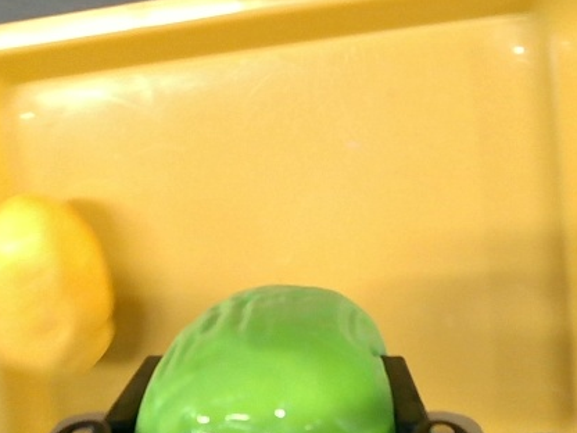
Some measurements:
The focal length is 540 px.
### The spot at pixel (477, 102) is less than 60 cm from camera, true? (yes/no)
Yes

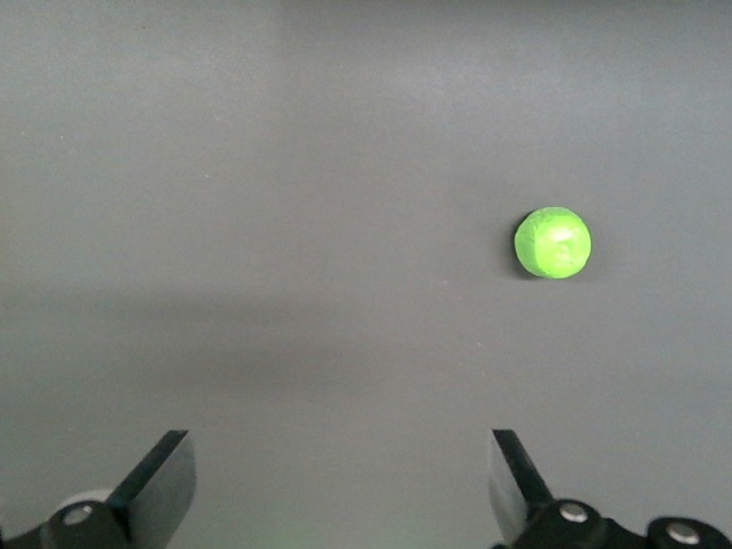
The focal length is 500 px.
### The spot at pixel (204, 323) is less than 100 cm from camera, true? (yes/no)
Yes

